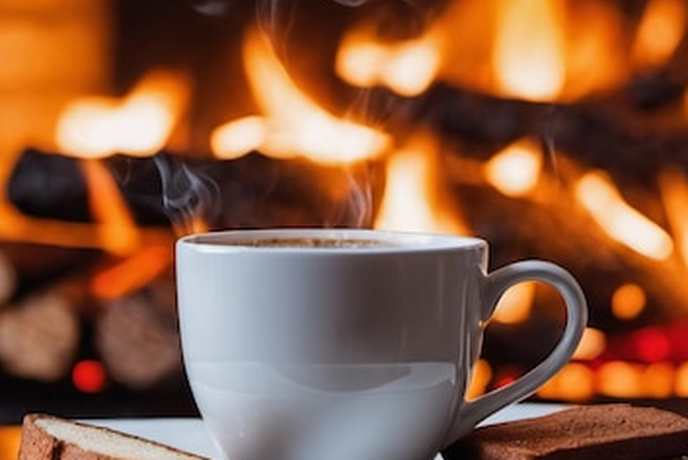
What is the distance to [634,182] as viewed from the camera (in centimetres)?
195

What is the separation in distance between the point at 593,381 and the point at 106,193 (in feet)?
1.96

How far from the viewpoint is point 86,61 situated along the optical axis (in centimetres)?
206

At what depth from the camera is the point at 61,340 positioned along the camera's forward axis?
193 cm

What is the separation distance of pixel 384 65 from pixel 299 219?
0.25 metres

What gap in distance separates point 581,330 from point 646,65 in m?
1.41

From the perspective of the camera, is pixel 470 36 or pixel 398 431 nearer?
pixel 398 431

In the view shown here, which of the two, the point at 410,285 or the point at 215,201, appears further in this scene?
the point at 215,201

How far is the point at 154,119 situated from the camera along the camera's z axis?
80.1 inches

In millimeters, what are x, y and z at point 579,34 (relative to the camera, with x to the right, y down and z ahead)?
(287, -238, 2039)

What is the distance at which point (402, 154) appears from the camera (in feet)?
6.47

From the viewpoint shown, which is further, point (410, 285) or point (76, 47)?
point (76, 47)

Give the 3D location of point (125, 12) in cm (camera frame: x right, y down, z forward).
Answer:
(-27, -26, 205)

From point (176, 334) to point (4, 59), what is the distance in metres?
0.42

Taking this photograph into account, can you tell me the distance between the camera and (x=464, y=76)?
80.8 inches

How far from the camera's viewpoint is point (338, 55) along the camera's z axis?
2.02 meters

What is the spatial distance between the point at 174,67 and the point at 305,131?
0.18 m

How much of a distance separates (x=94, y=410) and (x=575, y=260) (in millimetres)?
577

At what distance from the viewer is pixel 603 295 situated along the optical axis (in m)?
1.93

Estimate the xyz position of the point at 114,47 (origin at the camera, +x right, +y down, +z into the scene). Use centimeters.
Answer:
(-28, -22, 205)

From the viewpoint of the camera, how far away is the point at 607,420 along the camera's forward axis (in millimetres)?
637
